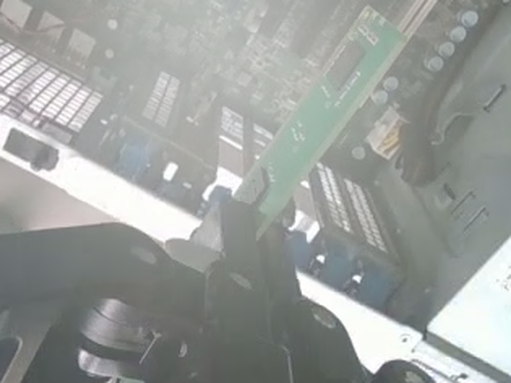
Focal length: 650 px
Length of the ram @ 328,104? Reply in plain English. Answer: It comes to about 5.3 cm.
